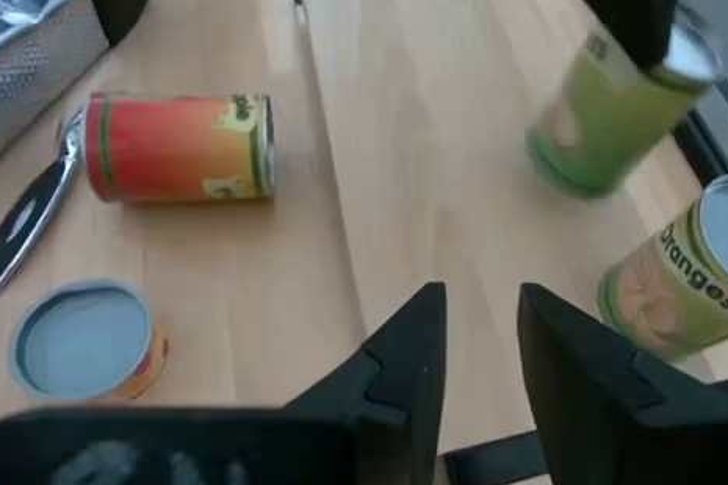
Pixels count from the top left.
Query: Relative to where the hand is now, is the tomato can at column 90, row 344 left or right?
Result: left
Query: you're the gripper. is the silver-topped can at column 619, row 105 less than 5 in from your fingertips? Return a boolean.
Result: false
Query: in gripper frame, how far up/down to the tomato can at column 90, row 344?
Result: 9.2 cm down
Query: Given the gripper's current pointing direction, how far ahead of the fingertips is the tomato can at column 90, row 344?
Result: 13.0 cm
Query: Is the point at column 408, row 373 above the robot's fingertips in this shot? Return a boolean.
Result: false
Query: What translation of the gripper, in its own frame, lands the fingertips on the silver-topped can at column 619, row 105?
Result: 8.2 cm to the right; 2.4 cm up; 16.9 cm forward
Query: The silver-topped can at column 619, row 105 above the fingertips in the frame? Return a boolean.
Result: true
